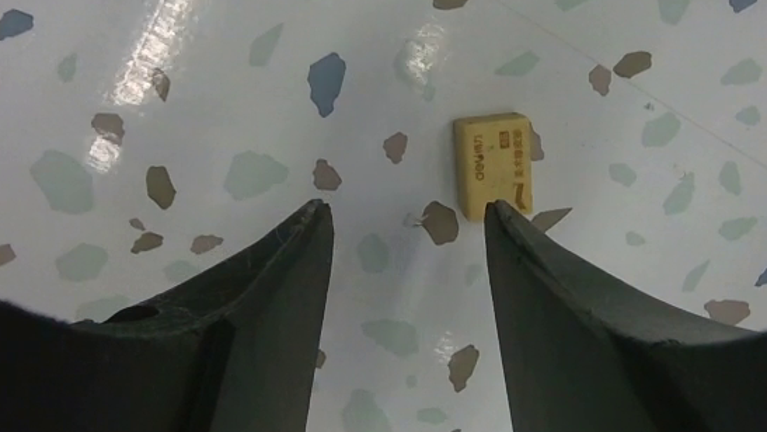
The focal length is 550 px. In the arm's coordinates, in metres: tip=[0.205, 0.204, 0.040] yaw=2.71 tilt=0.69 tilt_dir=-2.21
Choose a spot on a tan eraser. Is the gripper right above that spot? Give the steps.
Tan eraser: at (491, 142)
Where the gripper would land: (388, 180)
Gap right in the image ≈ 0.030 m
Gap up in the image ≈ 0.014 m
Image right, in the arm's axes = (cos(yaw), sin(yaw)) = (cos(2.71), sin(2.71)) = (-0.908, 0.418)
Image up, in the arm's axes = (-sin(yaw), cos(yaw)) = (-0.418, -0.908)
Move = gap right · image right + gap up · image up = 0.030 · (-0.908, 0.418) + 0.014 · (-0.418, -0.908) = (-0.033, 0.000) m
New position = tip + move = (0.205, 0.204) + (-0.033, 0.000) = (0.172, 0.204) m
Distance to move = √((-0.033)² + 0.000²) = 0.033 m
Lined up (within 0.02 m)? 0.033 ≥ 0.02, so no
